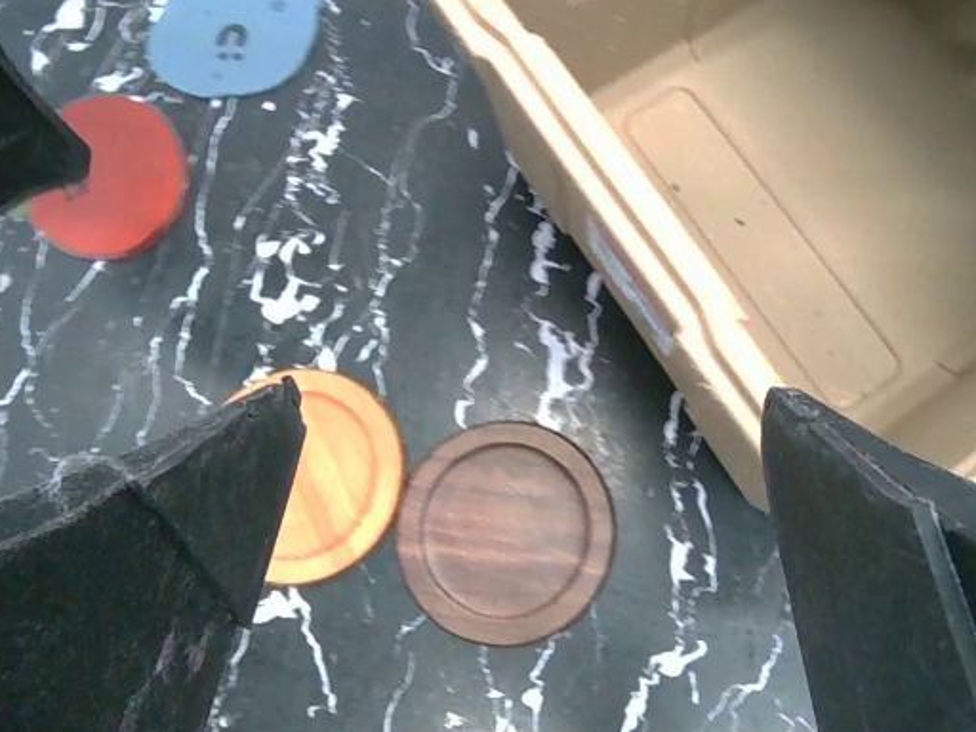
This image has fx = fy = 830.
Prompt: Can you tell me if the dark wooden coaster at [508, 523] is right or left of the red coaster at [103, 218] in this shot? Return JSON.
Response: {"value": "right"}

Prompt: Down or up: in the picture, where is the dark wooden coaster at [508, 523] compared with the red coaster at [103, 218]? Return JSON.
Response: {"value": "down"}

